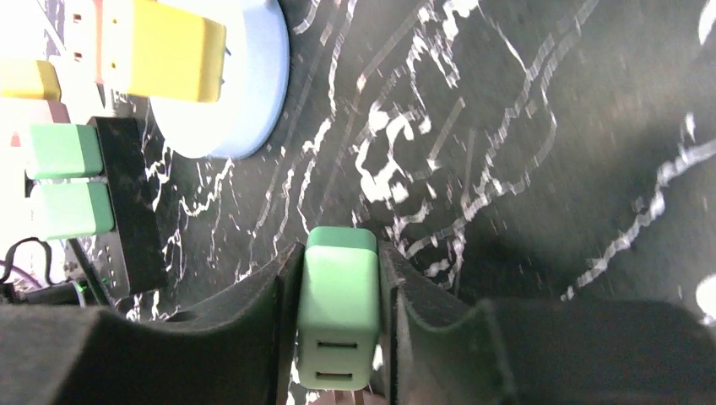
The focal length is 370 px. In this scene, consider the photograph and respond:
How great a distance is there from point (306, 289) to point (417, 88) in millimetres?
91

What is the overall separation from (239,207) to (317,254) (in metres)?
0.13

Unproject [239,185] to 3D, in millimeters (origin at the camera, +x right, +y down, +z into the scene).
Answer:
(-77, -14, 236)

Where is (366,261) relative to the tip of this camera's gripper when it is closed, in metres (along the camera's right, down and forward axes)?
(0.010, 0.001, -0.022)

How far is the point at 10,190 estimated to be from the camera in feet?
2.00

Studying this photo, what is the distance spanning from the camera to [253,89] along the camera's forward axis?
0.599 feet

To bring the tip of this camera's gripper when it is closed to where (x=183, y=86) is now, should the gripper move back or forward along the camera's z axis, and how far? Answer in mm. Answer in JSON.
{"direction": "forward", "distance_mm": 21}

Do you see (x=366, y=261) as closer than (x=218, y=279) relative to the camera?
Yes

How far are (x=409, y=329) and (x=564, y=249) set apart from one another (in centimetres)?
7.7

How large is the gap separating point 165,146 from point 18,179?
0.53m

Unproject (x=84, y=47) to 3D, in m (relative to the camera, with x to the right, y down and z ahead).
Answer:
(-0.134, -0.078, 0.177)

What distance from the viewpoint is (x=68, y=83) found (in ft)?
1.19

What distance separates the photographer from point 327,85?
0.593ft

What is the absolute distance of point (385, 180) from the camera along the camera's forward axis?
0.17m

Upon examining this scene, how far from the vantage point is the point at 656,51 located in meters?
0.10

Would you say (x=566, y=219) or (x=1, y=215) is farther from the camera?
(x=1, y=215)

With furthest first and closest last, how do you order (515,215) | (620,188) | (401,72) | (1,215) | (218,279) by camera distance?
(1,215) → (218,279) → (401,72) → (515,215) → (620,188)

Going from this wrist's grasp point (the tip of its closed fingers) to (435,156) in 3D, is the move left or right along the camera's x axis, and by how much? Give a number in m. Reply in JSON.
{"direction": "right", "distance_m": 0.039}

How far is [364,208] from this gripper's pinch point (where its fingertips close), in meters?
0.03

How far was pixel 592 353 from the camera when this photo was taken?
0.104 feet

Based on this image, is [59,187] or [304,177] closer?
[304,177]

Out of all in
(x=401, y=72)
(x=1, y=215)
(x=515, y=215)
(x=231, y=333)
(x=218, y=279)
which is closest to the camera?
(x=231, y=333)

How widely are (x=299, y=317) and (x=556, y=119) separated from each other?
106mm

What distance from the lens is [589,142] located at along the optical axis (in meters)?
0.11

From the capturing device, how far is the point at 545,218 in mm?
125

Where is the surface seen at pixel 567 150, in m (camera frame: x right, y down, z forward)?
(0.068, -0.018, 0.118)

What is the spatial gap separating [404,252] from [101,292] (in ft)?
1.48
